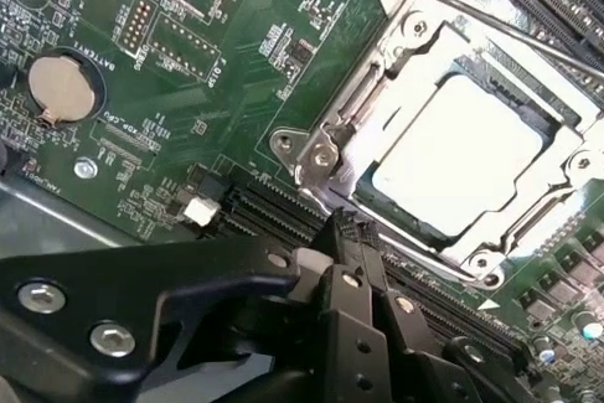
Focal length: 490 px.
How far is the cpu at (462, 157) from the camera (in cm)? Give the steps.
Physical size ≈ 4.3 cm
Edges: (417, 218), (502, 105)
Size in the image = √((502 - 417)² + (218 - 105)²) = 141 px
Distance = focal length · physical size / size in the image = 490 · 4.3 / 141 = 14.9 cm
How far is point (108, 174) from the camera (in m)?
0.170
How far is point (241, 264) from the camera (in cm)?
10.3
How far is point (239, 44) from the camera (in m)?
0.146
